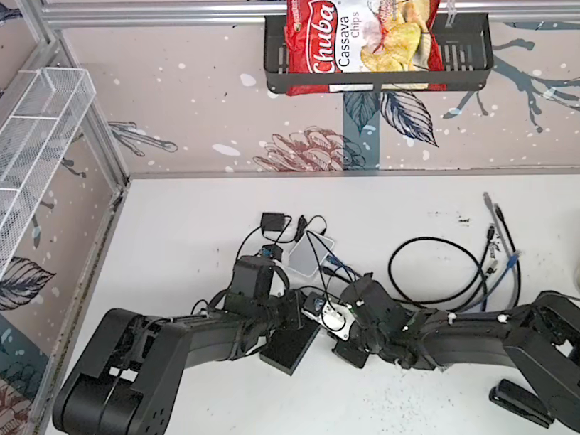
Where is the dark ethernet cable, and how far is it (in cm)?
(498, 207), 117.6 cm
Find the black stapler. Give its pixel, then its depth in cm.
(514, 398), 85.6 cm
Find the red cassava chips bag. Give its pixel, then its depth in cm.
(338, 41), 91.3 cm
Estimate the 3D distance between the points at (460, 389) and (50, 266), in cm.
81.0
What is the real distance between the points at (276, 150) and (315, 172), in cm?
11.2
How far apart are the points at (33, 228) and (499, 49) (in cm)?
97.5
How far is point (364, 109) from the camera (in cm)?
118.0
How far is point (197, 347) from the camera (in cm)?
59.7
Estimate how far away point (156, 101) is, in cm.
113.6
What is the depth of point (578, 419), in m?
0.521
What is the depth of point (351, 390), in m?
0.895
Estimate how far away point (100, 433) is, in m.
0.472
